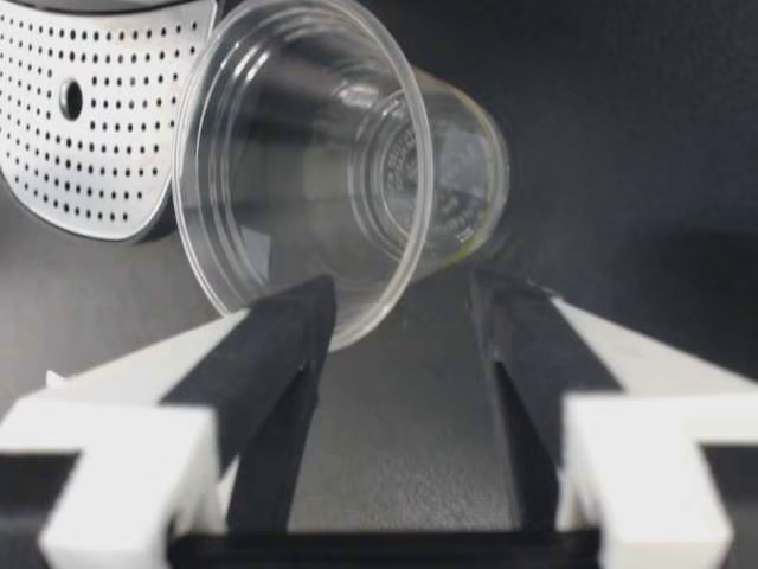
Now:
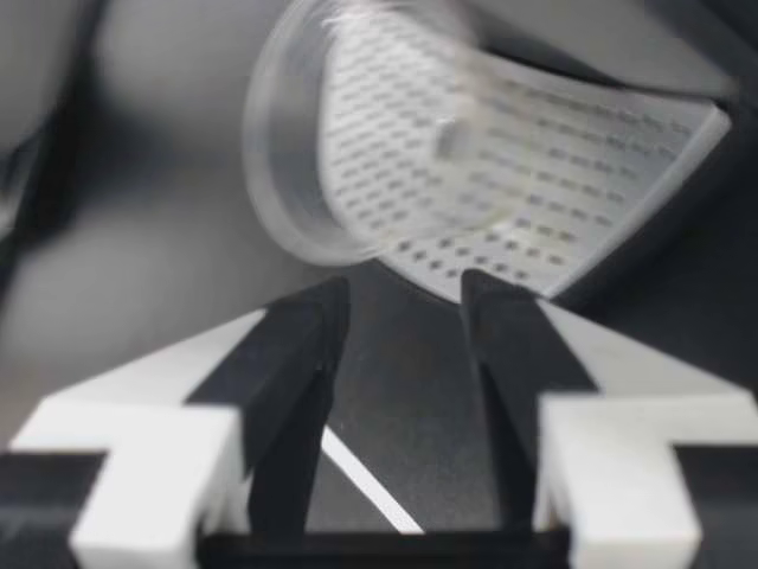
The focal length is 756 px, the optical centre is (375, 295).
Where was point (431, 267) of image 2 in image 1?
[86, 217]
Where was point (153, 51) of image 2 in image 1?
out of view
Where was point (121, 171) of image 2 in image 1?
out of view
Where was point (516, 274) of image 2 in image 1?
[137, 195]
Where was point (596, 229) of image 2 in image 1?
[169, 131]
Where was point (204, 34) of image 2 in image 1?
out of view
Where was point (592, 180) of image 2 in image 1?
[154, 91]
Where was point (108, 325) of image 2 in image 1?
out of view
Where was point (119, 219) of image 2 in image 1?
out of view
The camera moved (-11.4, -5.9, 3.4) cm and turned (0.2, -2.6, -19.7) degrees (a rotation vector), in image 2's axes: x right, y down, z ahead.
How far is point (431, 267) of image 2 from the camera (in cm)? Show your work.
In image 1: (86, 217)
Lens distortion: small
Corrected for the turn = (86, 217) rotated by (-0.2, 2.6, 19.7) degrees = (166, 135)
Shift in x = 166 - 431 = -265 px
Pixels from centre = 166 - 375 = -209 px
Depth = (focal length × move right - pixels from centre × move ahead) / shift = (756 × (-11.4) - (-209) × 3.4) / (-265) = (-8618.4 - (-710.6)) / (-265) = -7907.8 / (-265) = 29.8 cm
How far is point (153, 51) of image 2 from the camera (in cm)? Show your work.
In image 1: out of view, so can't triangulate
Depth ≈ 51.1 cm
